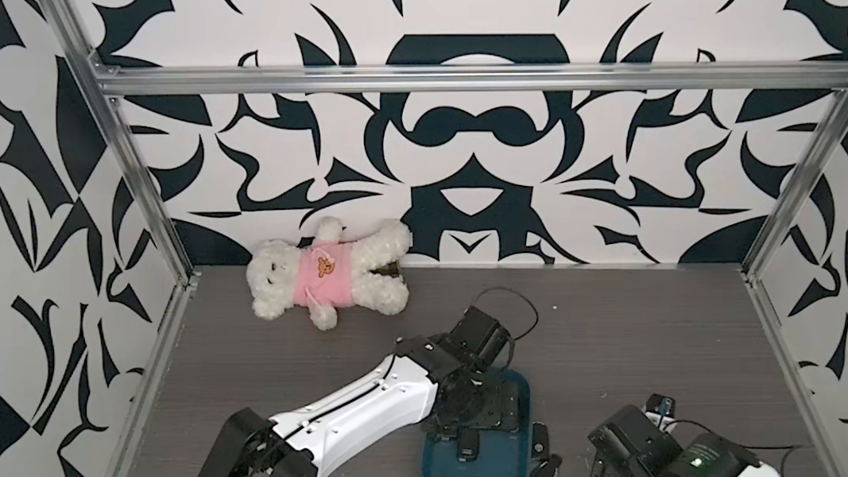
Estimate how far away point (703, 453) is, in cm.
57.8
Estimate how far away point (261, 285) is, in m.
1.10
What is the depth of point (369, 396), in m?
0.57
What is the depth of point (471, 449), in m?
0.95
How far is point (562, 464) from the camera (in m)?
0.95
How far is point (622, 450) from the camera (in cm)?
64.3
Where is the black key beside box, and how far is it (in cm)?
(546, 471), 94.6 cm
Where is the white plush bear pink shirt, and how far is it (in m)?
(324, 276), 1.101 m
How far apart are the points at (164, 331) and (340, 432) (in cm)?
80.6
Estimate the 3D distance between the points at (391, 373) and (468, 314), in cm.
15.7
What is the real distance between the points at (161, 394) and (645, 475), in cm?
80.9
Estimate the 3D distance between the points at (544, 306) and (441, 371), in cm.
56.8
